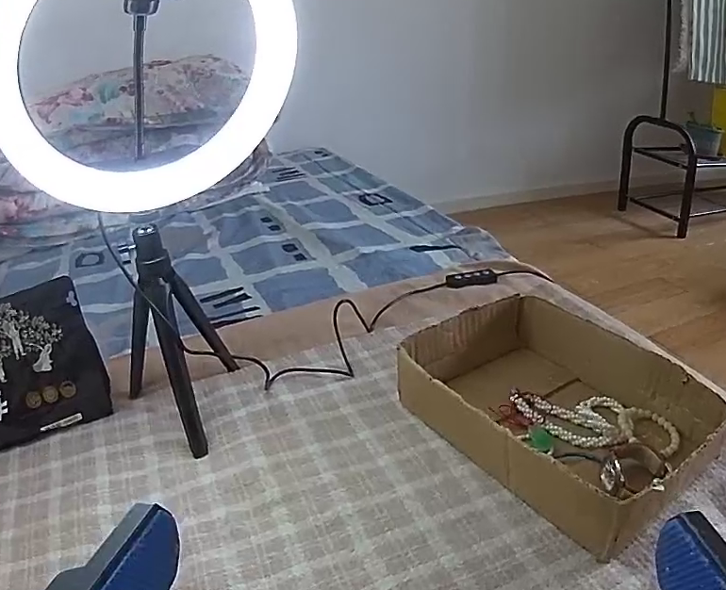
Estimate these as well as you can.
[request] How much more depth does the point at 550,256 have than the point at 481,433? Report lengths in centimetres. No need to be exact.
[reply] 123 cm
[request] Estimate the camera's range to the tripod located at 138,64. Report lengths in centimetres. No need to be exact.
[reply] 41 cm
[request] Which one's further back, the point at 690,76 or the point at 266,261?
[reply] the point at 690,76
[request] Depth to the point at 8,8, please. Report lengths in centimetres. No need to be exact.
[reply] 34 cm
